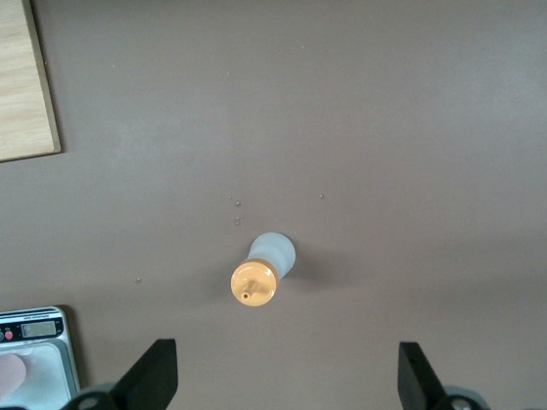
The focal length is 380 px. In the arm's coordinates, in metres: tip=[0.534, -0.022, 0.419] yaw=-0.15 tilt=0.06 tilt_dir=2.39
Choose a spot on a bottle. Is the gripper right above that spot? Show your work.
Bottle: at (270, 259)
Where the gripper would land: (320, 228)
Gap right in the image ≈ -0.060 m
Gap up in the image ≈ -0.025 m
Image right, in the arm's axes = (cos(yaw), sin(yaw)) = (cos(-0.15), sin(-0.15)) = (0.989, -0.149)
Image up, in the arm's axes = (-sin(yaw), cos(yaw)) = (0.149, 0.989)
Move = gap right × image right + gap up × image up = -0.060 × (0.989, -0.149) + (-0.025) × (0.149, 0.989) = (-0.063, -0.016) m
Goal = tip + move = (0.534, -0.022) + (-0.063, -0.016) = (0.471, -0.038) m
Length of the move = √((-0.063)² + (-0.016)²) = 0.065 m
Lined up (within 0.02 m)? 0.065 ≥ 0.02, so no
